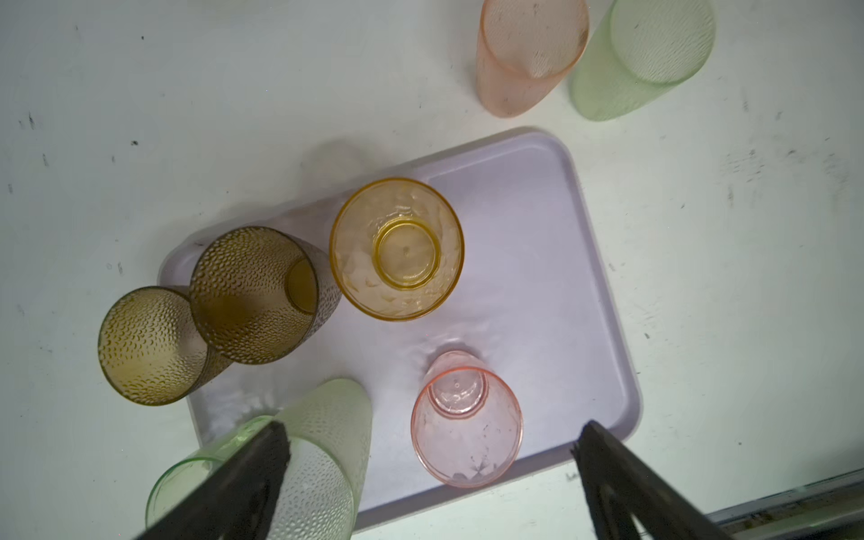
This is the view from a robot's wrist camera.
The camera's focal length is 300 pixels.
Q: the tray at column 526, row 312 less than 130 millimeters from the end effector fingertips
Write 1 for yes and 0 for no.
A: 0
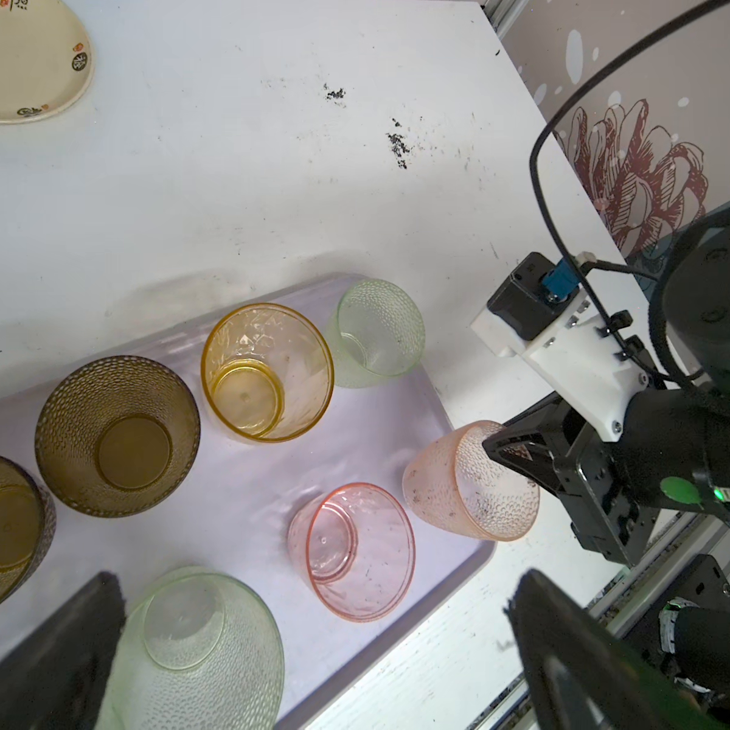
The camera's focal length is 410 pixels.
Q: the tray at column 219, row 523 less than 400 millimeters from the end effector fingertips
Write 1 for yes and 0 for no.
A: 1
